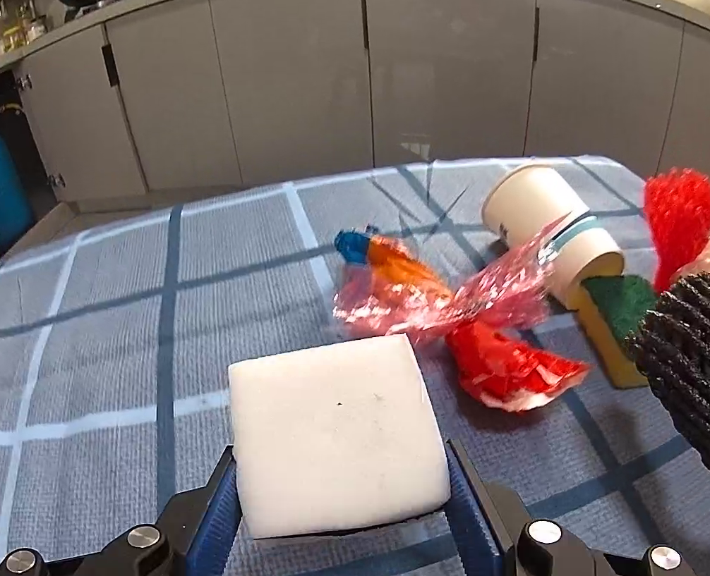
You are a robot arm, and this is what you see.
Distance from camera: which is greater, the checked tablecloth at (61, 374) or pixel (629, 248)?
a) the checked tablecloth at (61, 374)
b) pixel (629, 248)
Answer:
b)
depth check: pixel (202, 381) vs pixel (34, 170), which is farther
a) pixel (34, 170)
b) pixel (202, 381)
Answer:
a)
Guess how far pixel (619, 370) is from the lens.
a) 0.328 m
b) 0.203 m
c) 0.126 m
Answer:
b)
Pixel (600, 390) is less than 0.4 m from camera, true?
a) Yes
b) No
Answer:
a)
